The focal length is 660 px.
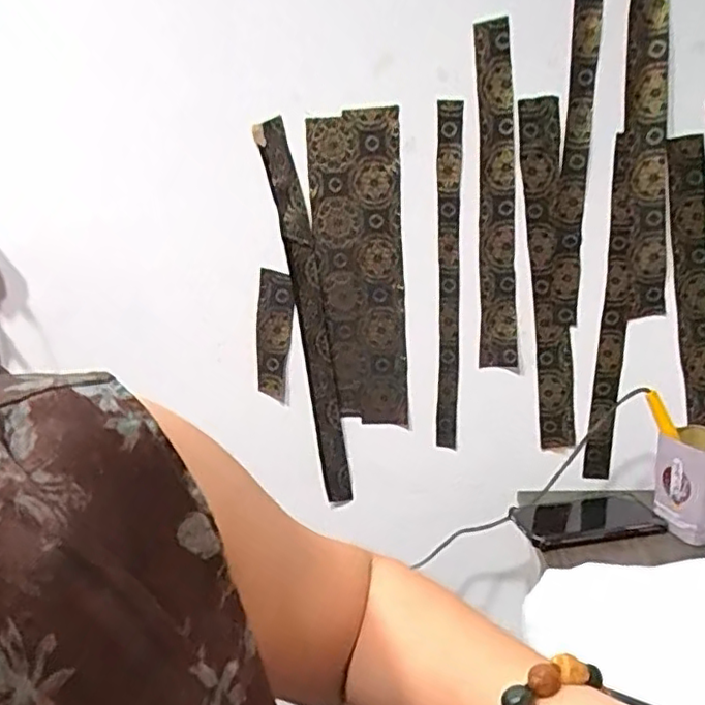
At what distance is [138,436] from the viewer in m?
0.253

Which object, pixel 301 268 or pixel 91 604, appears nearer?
pixel 91 604

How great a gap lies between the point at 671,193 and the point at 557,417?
0.315 metres

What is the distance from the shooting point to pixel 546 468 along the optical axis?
889 mm

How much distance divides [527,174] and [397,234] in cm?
17.9

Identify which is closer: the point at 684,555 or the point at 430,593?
the point at 430,593

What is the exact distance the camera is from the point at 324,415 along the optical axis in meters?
0.917

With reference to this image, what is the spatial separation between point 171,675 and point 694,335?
32.72 inches

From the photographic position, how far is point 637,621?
2.338 feet

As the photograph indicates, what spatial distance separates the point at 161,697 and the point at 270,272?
708 mm

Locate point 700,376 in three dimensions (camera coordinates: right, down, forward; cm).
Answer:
(45.5, 3.2, 86.8)

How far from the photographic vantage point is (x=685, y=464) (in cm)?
74.8

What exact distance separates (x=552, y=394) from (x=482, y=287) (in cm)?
17.1

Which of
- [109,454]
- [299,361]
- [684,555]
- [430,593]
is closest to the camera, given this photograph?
[109,454]

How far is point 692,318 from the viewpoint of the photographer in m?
0.849

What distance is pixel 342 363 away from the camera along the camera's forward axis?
906mm

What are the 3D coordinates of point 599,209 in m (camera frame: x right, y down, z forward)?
(0.313, -0.182, 0.843)

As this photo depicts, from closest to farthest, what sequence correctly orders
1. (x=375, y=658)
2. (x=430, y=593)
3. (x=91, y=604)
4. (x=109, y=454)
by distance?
1. (x=91, y=604)
2. (x=109, y=454)
3. (x=375, y=658)
4. (x=430, y=593)

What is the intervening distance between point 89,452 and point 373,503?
0.731 meters

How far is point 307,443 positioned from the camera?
3.042 feet

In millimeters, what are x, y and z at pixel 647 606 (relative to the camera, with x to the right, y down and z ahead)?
(316, 272, 710)

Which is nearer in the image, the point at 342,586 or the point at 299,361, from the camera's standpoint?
the point at 342,586

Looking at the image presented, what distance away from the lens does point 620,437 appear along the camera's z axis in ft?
2.866
